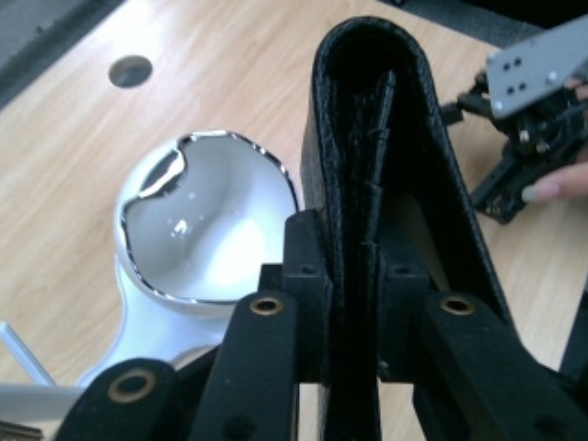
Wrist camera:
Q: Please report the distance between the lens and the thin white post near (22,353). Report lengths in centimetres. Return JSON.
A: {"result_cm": 23.4}
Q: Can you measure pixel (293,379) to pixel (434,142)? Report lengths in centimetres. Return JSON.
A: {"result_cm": 6.7}
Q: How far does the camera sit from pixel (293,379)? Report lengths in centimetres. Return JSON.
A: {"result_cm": 5.7}
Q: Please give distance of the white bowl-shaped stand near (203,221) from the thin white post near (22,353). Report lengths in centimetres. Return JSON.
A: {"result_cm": 16.3}
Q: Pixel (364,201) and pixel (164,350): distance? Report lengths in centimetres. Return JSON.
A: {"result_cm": 27.8}
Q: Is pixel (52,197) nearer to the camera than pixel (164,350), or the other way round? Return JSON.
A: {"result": "pixel (164,350)"}
